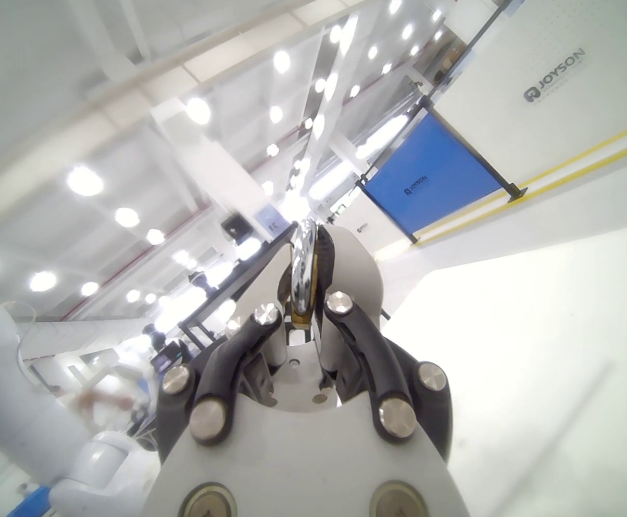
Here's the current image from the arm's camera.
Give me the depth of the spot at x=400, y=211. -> 10.6 ft
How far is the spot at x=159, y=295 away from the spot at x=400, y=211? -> 18.8 ft
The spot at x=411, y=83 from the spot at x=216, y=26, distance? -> 15.0 ft
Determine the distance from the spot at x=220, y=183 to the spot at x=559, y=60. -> 10.7 ft
